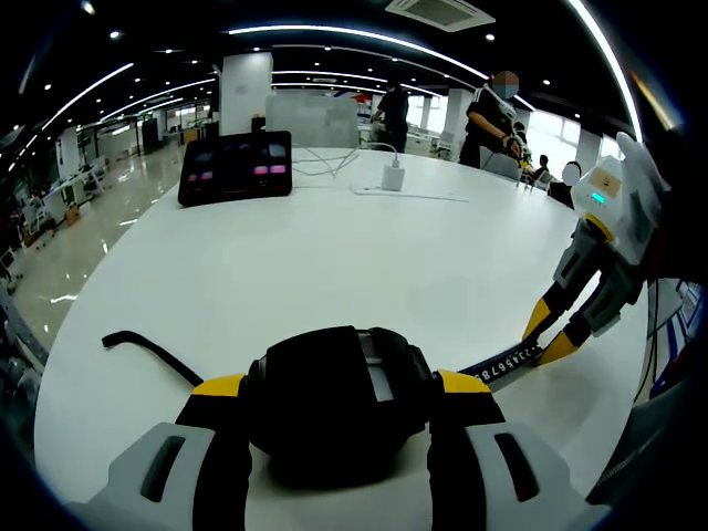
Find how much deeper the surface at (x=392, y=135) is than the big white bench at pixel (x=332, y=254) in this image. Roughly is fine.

Just about 7 feet.

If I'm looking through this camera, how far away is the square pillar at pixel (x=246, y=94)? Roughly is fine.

Roughly 11 feet.

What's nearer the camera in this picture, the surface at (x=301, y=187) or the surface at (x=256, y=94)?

The surface at (x=301, y=187) is nearer.

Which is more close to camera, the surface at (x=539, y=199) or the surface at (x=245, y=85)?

The surface at (x=539, y=199) is nearer the lens.

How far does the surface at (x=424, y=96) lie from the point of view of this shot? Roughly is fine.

Maybe 16 feet.

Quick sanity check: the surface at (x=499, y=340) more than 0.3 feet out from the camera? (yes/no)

Yes

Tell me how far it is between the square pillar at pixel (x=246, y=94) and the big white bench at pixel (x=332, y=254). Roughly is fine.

Roughly 16 feet in a straight line.

